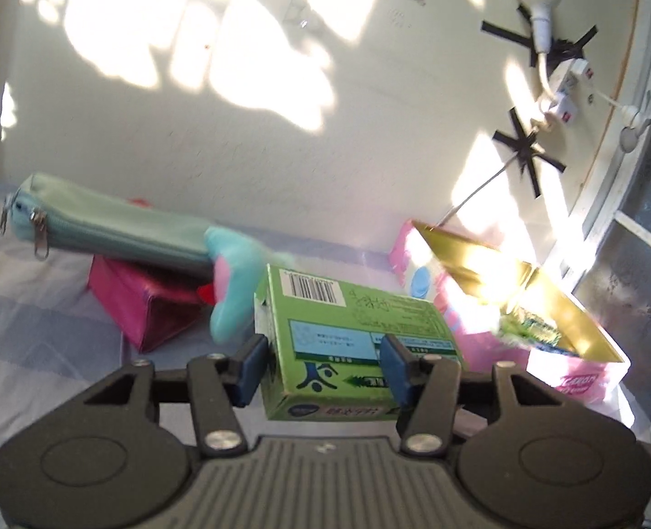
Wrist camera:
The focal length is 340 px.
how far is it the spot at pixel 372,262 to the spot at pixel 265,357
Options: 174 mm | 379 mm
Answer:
379 mm
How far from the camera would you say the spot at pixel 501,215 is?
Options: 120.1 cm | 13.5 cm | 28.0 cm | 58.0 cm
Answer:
58.0 cm
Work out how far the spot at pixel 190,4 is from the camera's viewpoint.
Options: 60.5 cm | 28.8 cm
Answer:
28.8 cm
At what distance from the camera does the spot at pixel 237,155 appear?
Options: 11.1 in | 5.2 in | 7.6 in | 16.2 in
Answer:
16.2 in
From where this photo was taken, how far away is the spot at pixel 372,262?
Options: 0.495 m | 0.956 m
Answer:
0.495 m
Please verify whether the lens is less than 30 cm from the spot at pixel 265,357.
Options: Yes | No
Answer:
Yes
